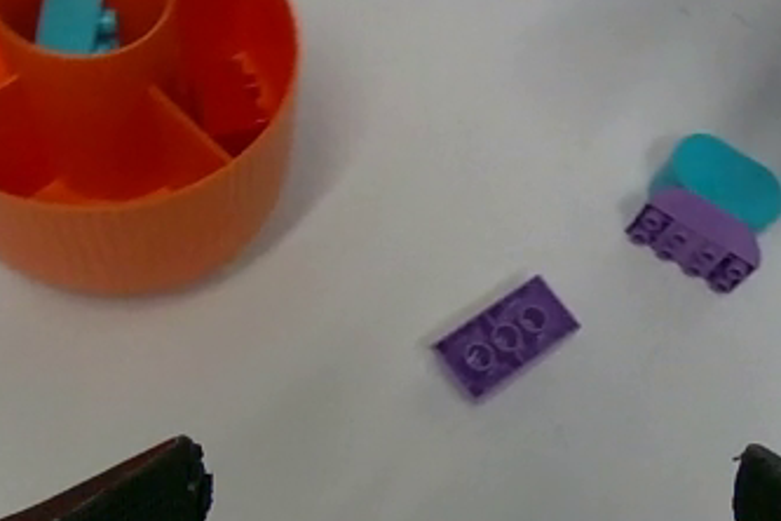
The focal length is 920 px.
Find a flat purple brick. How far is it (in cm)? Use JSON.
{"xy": [507, 339], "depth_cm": 41.5}
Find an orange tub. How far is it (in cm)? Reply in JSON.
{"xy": [78, 76], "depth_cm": 30.6}
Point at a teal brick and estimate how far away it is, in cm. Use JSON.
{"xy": [73, 15], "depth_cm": 33.3}
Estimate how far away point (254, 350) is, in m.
0.40
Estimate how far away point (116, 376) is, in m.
0.38
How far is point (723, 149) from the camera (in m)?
0.46
